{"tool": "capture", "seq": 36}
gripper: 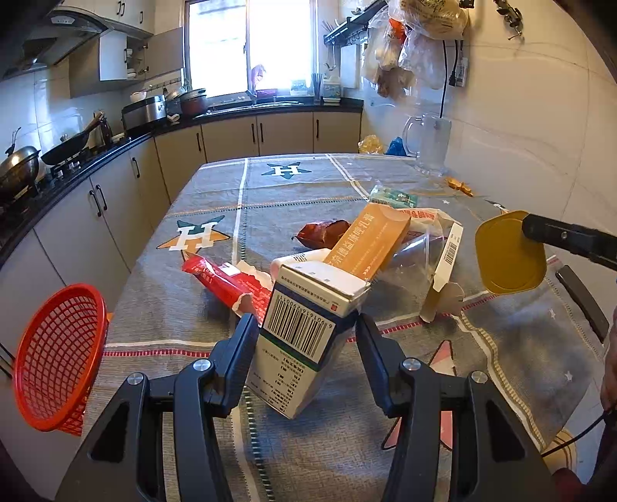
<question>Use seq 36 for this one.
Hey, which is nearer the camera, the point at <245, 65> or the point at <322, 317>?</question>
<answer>point at <322, 317></answer>
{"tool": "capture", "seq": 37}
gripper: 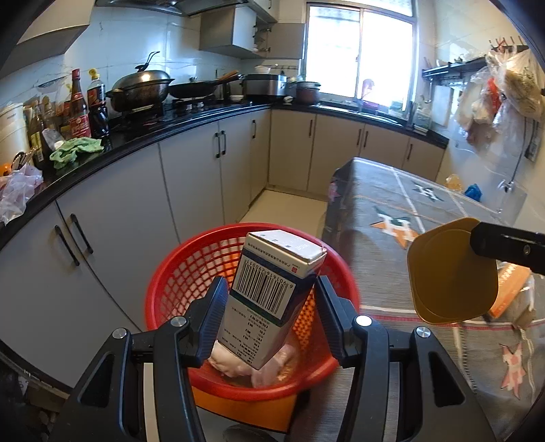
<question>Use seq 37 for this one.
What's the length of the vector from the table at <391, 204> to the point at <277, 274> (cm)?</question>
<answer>35.6</answer>
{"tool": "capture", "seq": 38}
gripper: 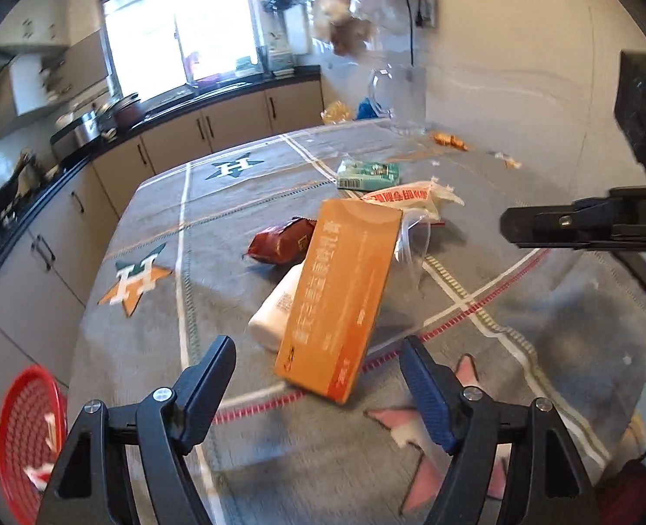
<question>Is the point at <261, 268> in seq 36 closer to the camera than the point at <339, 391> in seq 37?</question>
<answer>No.</answer>
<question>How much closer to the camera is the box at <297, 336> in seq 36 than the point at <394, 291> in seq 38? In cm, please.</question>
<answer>10.3</answer>
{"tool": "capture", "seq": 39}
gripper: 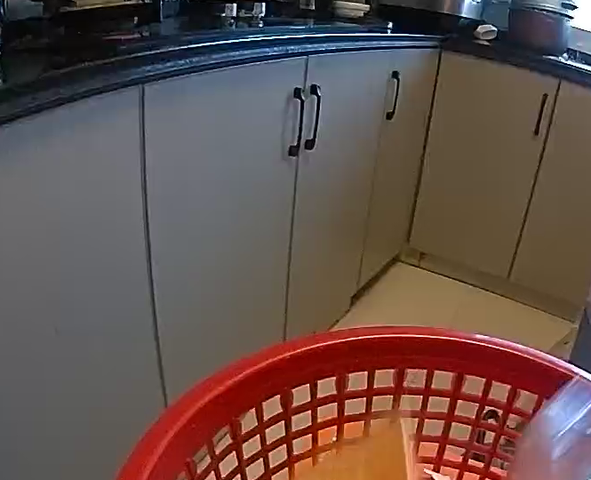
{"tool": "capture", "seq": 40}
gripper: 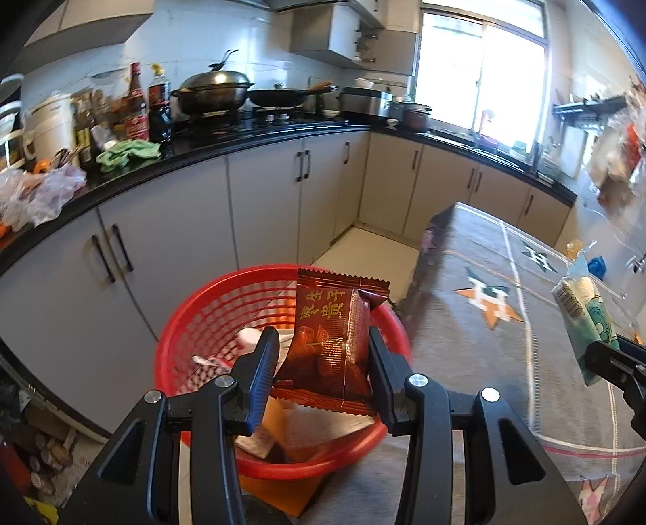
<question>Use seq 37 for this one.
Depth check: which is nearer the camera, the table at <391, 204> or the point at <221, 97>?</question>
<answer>table at <391, 204></answer>
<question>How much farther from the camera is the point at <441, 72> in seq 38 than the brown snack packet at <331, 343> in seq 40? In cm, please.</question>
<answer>47.4</answer>
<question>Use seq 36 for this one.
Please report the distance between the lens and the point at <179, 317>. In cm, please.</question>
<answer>19.0</answer>
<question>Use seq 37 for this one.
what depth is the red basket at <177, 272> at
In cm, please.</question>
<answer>22.7</answer>
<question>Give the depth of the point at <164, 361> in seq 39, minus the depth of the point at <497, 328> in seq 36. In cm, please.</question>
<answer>65.5</answer>
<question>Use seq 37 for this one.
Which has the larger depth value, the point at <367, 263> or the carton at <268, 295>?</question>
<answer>point at <367, 263></answer>
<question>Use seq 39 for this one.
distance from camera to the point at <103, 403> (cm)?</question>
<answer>71.2</answer>
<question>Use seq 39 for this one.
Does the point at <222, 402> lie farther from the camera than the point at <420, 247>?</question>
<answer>No.</answer>
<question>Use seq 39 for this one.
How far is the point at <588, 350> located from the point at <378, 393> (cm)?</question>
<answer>53.8</answer>
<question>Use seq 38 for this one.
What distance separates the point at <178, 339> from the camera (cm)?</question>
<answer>18.2</answer>
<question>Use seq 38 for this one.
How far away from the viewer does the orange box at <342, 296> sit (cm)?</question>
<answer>13.3</answer>
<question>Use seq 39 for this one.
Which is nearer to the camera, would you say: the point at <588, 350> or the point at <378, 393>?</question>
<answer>point at <378, 393></answer>
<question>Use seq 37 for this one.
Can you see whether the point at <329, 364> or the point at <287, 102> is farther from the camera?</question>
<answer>point at <287, 102></answer>
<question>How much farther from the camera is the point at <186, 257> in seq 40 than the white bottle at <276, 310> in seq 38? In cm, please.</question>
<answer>47.3</answer>
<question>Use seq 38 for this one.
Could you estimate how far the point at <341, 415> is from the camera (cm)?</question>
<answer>13.6</answer>
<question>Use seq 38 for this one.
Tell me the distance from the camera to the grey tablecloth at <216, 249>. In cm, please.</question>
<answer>26.2</answer>
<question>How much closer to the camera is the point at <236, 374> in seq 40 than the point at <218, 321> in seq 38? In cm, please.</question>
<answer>11.0</answer>
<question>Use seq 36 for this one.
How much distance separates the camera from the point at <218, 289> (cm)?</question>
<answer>16.4</answer>
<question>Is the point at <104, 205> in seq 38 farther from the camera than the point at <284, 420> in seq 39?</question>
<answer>Yes.</answer>
